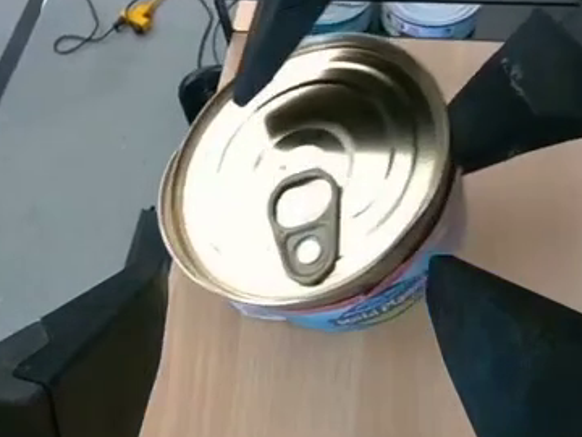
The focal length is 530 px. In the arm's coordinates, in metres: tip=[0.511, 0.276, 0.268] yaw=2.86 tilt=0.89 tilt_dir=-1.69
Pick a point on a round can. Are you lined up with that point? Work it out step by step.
Round can: pixel (304, 214)
Where the gripper would land if it went straight down: (311, 308)
Offset right in the picture: about 0.000 m
Offset up in the picture: about 0.025 m
Picture right, in the arm's axes = (cos(yaw), sin(yaw)) = (cos(2.86), sin(2.86)) = (-0.961, 0.278)
Picture up, in the arm's axes = (-sin(yaw), cos(yaw)) = (-0.278, -0.961)
Move = offset right * picture right + offset up * picture up = 0.000 * (-0.961, 0.278) + 0.025 * (-0.278, -0.961) = (-0.007, -0.024) m
Target = tip + move = (0.511, 0.276) + (-0.007, -0.024) = (0.504, 0.252) m
Distance to move = sqrt((-0.007)^2 + (-0.024)^2) = 0.025 m
Lined up (within 0.02 m)? 0.025 >= 0.02, so no
